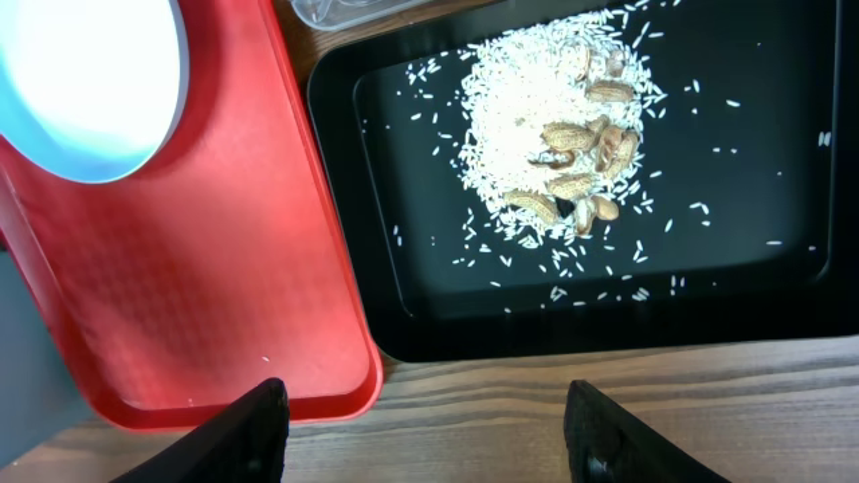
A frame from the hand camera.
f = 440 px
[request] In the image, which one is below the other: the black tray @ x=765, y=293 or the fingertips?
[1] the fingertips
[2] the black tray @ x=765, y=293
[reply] 1
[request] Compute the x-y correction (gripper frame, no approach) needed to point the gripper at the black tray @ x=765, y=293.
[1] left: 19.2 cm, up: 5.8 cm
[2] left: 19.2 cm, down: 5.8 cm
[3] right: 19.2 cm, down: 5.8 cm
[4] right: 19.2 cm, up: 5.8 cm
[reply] 3
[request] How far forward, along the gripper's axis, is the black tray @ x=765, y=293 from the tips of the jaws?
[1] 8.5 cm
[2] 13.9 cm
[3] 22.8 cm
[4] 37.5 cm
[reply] 2
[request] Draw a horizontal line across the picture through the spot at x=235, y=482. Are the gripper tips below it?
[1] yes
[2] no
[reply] 2
